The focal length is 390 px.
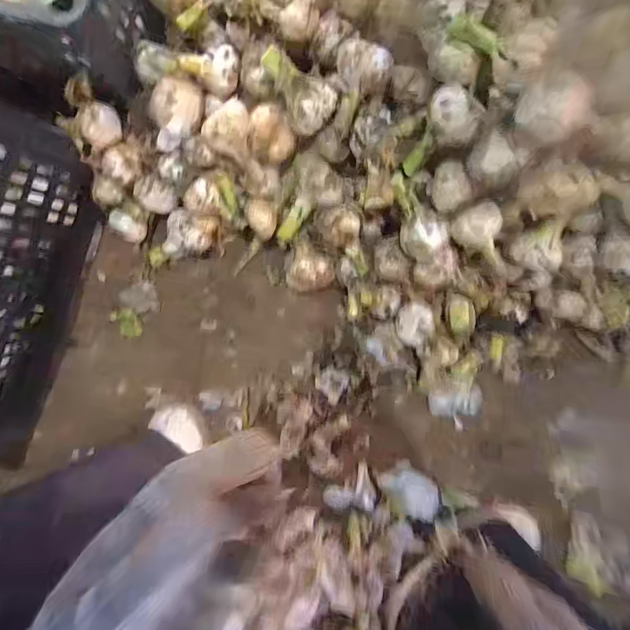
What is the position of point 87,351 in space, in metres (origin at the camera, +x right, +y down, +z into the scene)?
(-0.341, 0.054, 0.565)

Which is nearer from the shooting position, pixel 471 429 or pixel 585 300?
pixel 585 300

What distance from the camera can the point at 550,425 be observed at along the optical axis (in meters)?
0.57

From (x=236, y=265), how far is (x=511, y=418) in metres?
0.44

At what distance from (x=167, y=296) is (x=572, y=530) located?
654 millimetres

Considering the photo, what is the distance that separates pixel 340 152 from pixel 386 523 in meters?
0.49

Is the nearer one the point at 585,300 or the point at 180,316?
the point at 585,300

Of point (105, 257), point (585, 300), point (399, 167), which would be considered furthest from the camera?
point (105, 257)

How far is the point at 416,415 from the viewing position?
0.56 metres

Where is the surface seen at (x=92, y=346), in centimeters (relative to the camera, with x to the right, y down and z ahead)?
(-33.3, 4.7, 56.5)

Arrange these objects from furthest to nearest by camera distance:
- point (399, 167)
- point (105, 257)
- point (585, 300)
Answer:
point (105, 257) → point (585, 300) → point (399, 167)

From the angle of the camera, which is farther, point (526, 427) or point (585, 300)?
point (526, 427)

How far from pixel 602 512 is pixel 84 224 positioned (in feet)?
2.71

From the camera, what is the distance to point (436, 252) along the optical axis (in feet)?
1.42

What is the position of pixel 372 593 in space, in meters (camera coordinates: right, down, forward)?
(0.071, 0.350, 0.512)

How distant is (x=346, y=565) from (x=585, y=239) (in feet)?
1.63

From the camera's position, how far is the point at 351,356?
1.828 feet

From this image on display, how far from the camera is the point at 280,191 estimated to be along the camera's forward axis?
0.48 meters

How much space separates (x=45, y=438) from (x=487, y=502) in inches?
25.49

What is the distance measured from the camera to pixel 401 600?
0.52 m

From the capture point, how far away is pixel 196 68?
1.325 ft

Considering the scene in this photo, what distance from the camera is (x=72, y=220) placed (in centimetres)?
50.6

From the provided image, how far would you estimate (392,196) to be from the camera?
1.376ft
